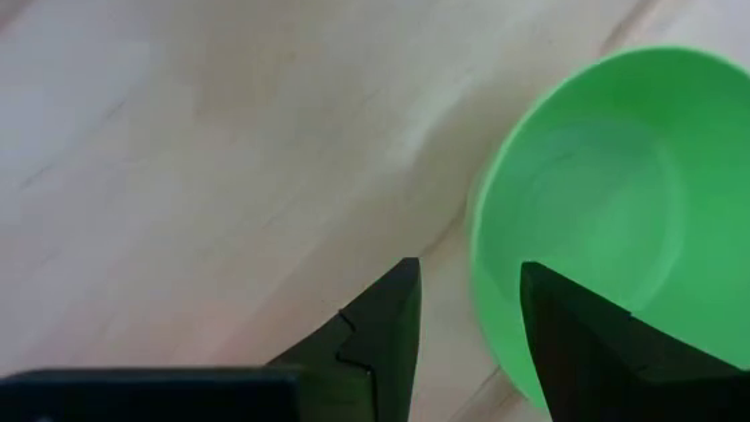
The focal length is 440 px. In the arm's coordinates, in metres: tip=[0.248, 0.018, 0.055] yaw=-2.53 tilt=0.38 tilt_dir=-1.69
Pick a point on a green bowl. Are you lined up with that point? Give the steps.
Green bowl: pixel (643, 212)
Spot straight below the gripper: (416, 241)
Error right in the image ≈ 0.092 m
Error up in the image ≈ 0.010 m
Image right, in the arm's axes = (cos(yaw), sin(yaw)) = (cos(-2.53), sin(-2.53)) = (-0.819, -0.574)
Image up, in the arm's axes = (-sin(yaw), cos(yaw)) = (0.574, -0.819)
Move = error right * image right + error up * image up = 0.092 * (-0.819, -0.574) + 0.010 * (0.574, -0.819) = (-0.070, -0.061) m
Goal = tip + move = (0.248, 0.018) + (-0.070, -0.061) = (0.178, -0.043) m
Distance to move = sqrt((-0.070)^2 + (-0.061)^2) = 0.093 m
Lined up (within 0.02 m)? 0.093 >= 0.02, so no
